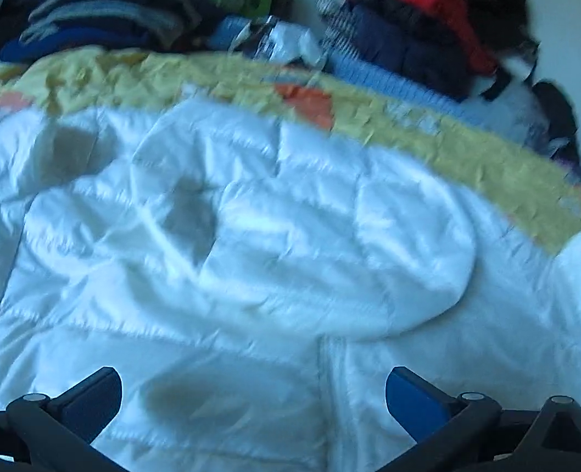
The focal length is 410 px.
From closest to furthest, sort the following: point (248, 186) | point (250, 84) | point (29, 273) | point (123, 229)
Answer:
1. point (29, 273)
2. point (123, 229)
3. point (248, 186)
4. point (250, 84)

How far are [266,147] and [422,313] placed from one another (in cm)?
17.3

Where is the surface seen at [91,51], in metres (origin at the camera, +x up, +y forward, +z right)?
(0.248, 0.457, -0.253)

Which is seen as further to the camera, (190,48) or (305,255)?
(190,48)

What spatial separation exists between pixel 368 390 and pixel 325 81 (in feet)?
1.848

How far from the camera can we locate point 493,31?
139.2cm

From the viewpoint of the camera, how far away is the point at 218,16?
89.9 centimetres

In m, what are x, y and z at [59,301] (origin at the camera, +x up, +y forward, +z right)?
(-0.032, 0.186, -0.118)

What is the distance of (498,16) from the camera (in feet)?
4.562

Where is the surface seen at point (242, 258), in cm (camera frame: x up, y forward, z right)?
(-1.3, 23.4, -2.7)

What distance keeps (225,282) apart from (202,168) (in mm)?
107

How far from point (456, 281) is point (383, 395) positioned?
0.103 meters

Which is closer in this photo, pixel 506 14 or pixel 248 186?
pixel 248 186

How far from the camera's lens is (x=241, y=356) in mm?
195

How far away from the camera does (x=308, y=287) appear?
0.744 feet

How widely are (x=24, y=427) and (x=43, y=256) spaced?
162 millimetres

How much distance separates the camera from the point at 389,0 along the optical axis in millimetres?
1371

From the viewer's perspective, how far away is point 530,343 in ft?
0.872

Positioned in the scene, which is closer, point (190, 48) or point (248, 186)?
point (248, 186)

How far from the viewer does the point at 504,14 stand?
1405mm

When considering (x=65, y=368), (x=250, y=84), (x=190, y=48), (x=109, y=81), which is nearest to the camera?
(x=65, y=368)

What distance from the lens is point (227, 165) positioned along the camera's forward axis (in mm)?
297

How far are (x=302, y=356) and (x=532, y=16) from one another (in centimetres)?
216.2
